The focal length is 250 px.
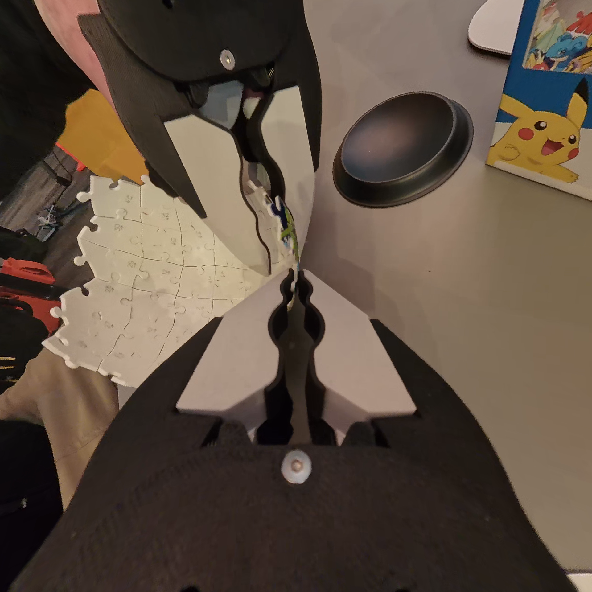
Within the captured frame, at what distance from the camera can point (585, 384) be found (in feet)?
0.334

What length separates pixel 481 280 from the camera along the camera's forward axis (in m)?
0.130

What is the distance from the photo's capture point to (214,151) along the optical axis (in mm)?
114

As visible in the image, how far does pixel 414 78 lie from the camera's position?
0.189 meters

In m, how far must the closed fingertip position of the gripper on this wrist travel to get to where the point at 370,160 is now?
0.095

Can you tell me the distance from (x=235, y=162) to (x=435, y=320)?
0.132 m

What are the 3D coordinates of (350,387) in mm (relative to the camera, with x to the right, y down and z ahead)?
(15, 26, 70)

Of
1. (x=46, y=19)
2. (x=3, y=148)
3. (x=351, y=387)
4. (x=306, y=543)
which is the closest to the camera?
(x=306, y=543)

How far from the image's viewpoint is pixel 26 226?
2704 millimetres

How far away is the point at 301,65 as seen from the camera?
4.66 inches

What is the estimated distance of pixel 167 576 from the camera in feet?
0.122

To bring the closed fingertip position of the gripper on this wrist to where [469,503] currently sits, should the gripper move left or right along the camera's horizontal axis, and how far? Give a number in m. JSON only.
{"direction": "right", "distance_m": 0.031}

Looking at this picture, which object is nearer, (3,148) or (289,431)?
(289,431)

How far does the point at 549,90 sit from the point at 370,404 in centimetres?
13.8

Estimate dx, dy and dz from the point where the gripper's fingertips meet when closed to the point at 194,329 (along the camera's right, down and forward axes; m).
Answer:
(-0.072, 0.038, 0.022)

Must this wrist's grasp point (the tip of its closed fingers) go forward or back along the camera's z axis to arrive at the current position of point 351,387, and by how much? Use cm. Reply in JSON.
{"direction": "back", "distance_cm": 8.3}

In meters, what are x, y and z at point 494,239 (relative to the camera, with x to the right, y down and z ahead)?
(0.106, -0.030, 0.133)

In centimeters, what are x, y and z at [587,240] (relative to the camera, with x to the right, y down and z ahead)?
(13.5, -2.6, 11.5)

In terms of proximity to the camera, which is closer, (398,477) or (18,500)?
(398,477)

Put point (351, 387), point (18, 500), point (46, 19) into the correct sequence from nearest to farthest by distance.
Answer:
point (351, 387)
point (46, 19)
point (18, 500)

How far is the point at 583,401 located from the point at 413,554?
0.379 ft

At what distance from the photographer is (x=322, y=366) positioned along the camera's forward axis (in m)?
0.076

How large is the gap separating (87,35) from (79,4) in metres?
0.040

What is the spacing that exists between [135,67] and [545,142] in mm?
174

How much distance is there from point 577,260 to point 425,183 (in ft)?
0.274

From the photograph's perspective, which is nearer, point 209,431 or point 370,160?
point 209,431

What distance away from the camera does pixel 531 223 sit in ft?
0.418
